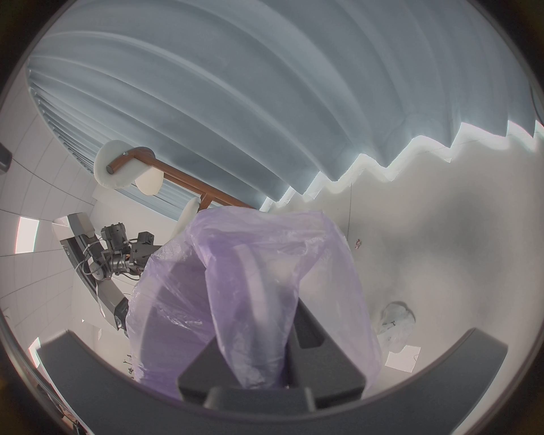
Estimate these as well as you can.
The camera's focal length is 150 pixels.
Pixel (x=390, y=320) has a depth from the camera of twenty-four centimetres.
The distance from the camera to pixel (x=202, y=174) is seventy-six centimetres.
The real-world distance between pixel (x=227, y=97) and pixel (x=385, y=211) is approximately sixty-two centimetres.
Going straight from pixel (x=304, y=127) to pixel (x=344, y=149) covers eighteen centimetres.
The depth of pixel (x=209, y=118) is forty-two centimetres.
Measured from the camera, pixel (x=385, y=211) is thirty-eight centimetres away.
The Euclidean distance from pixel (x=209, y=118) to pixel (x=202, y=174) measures forty centimetres.
